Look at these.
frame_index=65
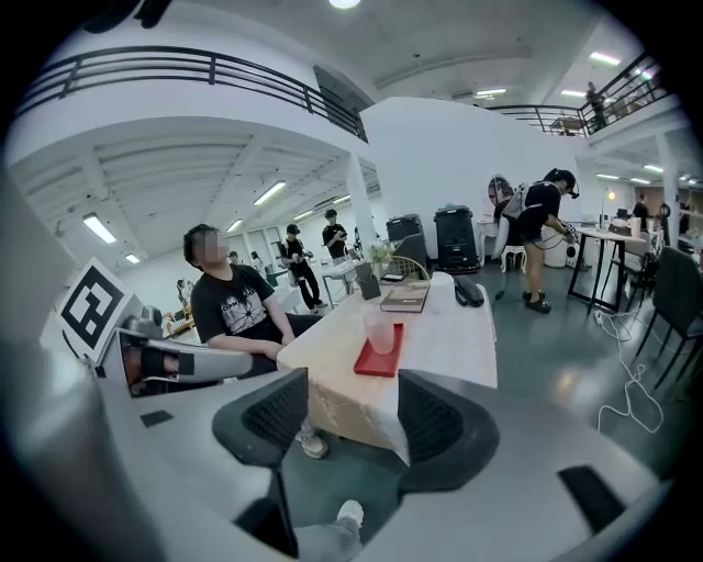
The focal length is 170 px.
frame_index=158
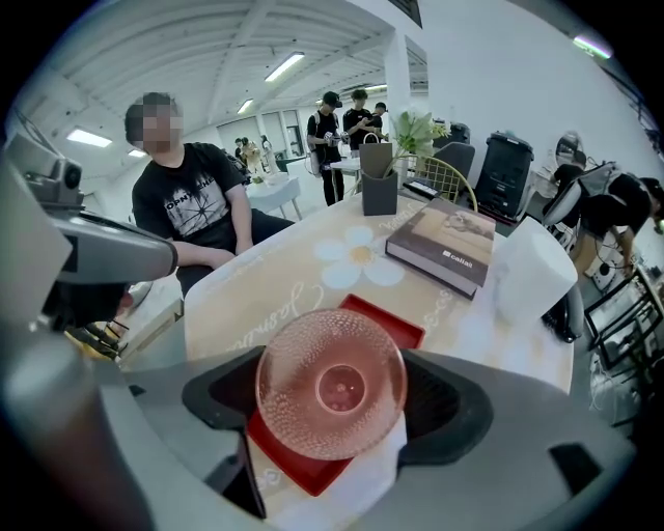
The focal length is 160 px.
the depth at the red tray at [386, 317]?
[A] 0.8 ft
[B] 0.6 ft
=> [B] 0.6 ft
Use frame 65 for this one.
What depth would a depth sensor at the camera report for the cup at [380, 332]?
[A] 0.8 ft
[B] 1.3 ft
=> [B] 1.3 ft
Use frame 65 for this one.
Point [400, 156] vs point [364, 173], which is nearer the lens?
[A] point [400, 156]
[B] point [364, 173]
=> [A] point [400, 156]
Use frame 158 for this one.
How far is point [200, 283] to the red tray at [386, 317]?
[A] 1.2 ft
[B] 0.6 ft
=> [A] 1.2 ft
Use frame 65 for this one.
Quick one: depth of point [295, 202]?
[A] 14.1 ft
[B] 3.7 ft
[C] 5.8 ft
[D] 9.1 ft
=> [A] 14.1 ft
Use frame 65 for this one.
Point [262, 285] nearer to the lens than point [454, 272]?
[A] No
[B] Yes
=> [B] Yes
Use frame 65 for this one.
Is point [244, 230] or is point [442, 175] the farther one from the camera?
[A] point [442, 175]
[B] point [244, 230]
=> [B] point [244, 230]
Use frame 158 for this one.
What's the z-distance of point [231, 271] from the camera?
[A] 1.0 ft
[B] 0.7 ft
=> [A] 1.0 ft
